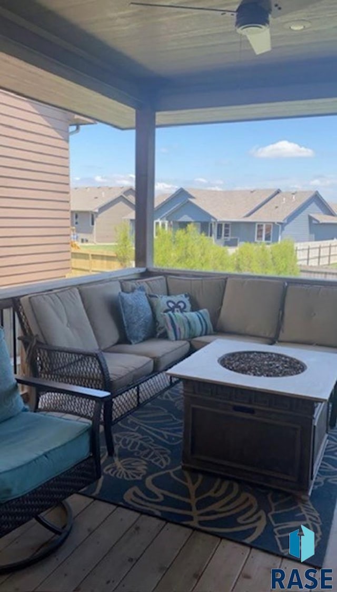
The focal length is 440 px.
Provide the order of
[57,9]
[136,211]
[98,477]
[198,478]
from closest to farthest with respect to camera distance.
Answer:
[98,477] < [198,478] < [57,9] < [136,211]

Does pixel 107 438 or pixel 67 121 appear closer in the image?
pixel 107 438

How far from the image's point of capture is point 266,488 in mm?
2373

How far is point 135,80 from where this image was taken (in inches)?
178

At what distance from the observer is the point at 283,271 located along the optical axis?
15.7ft

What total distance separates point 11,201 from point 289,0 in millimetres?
3687

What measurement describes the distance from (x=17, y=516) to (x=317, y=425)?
1.60m

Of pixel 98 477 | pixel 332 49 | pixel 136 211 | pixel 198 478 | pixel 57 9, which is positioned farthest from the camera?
pixel 136 211

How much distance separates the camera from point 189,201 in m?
5.34

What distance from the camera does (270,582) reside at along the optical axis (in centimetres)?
173

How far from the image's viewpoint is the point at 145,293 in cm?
409

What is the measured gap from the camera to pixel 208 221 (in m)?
5.24

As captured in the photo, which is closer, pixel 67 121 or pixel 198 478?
pixel 198 478

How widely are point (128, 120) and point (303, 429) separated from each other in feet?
13.7

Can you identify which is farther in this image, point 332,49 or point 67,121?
point 67,121

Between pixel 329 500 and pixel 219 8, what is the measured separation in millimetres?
3120

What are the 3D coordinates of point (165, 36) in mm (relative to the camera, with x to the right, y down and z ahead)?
(-22, -2003, 3410)

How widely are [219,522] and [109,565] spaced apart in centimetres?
56

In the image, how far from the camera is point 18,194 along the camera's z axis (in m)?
5.35

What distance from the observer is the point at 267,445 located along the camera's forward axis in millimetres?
2357

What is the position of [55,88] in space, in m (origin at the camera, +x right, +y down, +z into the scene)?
(-1.06, -1.94, 4.14)

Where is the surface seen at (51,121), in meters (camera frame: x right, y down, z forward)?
(-1.51, -2.24, 5.70)

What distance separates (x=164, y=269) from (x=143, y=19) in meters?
2.50
